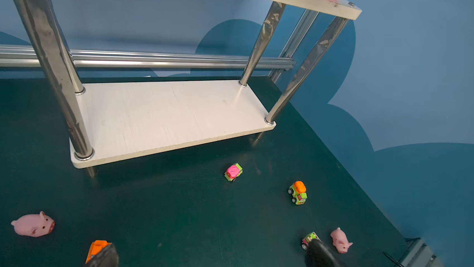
**Question:** Project the fingertip-to-pink pig located at (x=34, y=225) vector onto the approach axis: how long is it?
[A] 0.146 m [B] 0.078 m
**Answer:** A

**Question:** left or right for the pink pig located at (x=34, y=225)
[A] left [B] right
**Answer:** A

